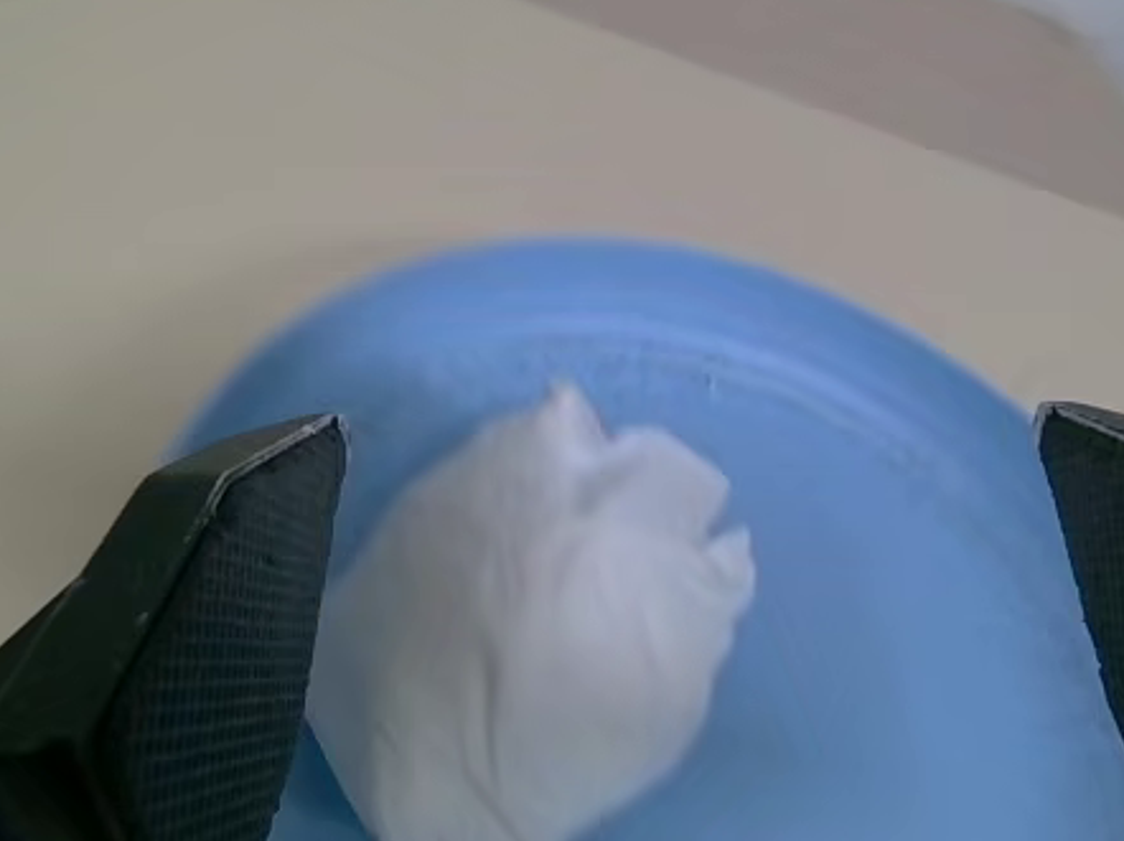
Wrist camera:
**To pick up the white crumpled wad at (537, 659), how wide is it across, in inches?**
That'd be about 2.6 in.

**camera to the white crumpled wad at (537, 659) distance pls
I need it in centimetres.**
About 16.0 cm.

